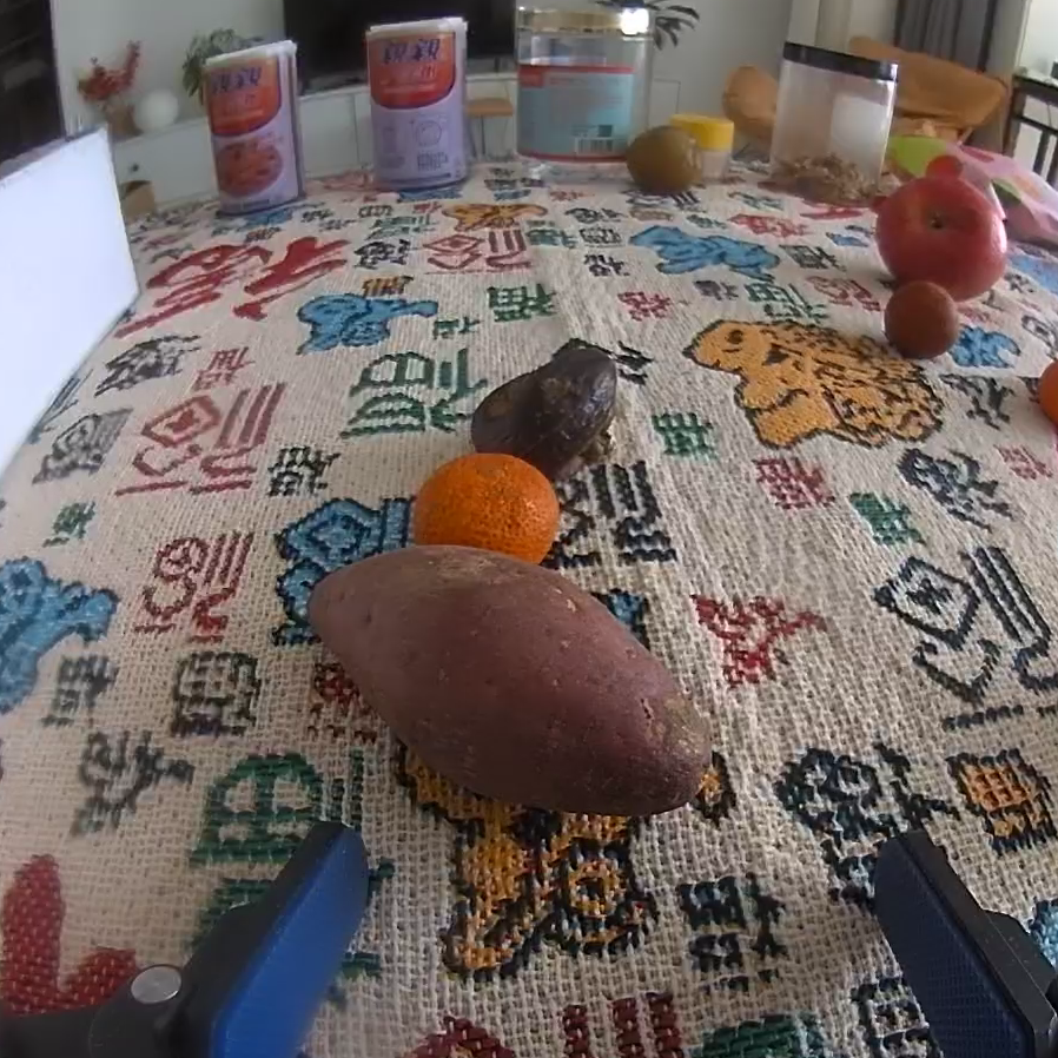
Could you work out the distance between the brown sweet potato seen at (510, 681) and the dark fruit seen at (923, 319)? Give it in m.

0.236m

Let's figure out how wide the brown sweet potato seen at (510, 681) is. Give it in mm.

37mm

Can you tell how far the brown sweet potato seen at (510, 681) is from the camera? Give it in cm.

10.7cm

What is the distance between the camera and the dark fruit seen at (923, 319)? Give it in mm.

248mm

